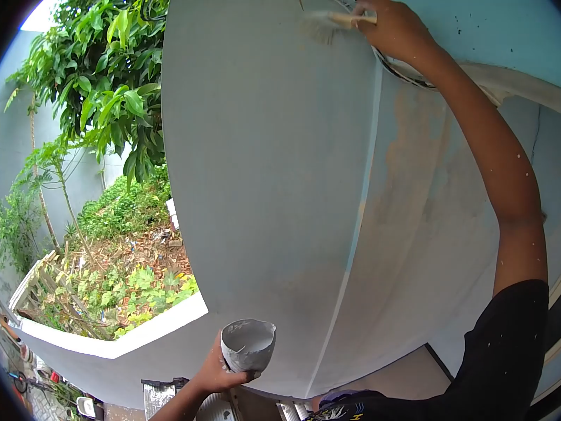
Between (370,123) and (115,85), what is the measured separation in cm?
217.8

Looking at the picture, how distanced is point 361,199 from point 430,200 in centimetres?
29.5

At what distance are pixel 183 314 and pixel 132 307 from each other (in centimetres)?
71.3

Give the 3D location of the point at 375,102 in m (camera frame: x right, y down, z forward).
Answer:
(0.193, -0.227, 0.378)

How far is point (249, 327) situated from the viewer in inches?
13.67

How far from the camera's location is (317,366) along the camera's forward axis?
100.7cm

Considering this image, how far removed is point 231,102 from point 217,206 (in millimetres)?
198

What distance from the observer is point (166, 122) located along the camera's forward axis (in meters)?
0.313

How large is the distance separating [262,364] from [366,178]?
0.436m

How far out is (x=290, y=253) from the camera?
0.530 metres

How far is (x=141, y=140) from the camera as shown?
1.090 metres

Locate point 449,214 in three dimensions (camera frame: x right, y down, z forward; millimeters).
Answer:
(646, 13, 641)

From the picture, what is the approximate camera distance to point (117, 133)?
93.4 centimetres

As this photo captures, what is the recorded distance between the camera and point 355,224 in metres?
0.527

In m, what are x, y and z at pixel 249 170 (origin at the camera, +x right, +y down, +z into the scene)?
(-0.058, -0.074, 0.397)

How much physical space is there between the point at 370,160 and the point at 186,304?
2.371ft

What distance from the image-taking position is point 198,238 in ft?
1.433

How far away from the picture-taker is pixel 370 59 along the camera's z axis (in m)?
0.327
